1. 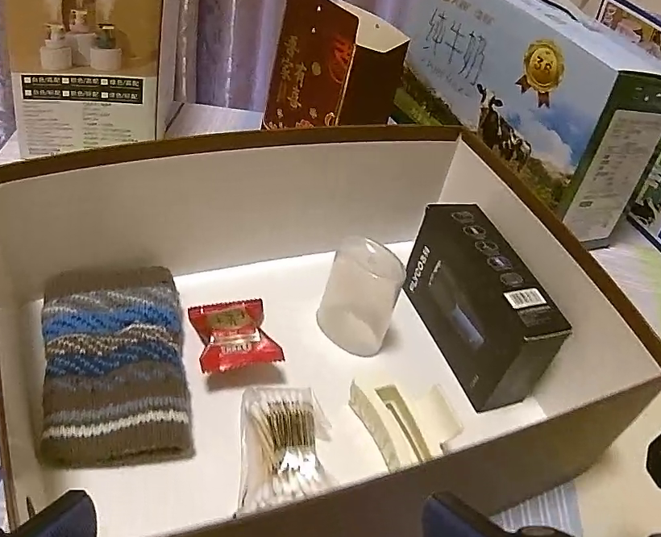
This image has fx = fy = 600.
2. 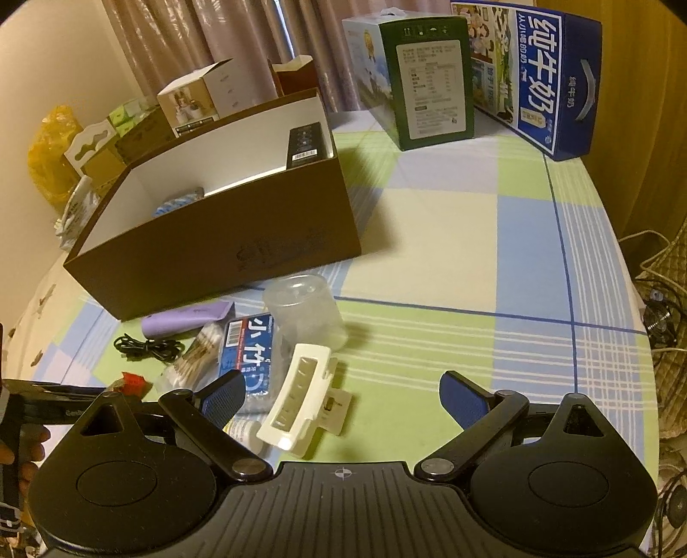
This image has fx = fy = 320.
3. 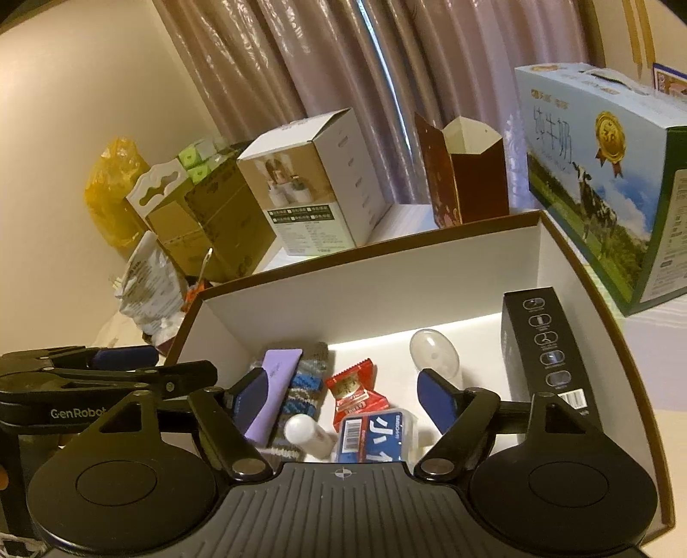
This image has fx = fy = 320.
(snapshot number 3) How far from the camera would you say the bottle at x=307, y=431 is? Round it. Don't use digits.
Nine inches
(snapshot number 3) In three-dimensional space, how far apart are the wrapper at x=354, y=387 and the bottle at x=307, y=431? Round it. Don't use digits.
Two inches
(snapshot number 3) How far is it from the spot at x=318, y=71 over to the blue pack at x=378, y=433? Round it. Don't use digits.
Fifty-four inches
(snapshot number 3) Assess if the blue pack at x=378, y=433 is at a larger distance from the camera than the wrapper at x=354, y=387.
Nope
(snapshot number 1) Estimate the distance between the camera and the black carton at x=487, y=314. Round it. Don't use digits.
Fifteen inches
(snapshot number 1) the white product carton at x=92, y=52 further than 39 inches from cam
Nope
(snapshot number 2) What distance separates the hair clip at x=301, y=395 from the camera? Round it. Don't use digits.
Nine inches
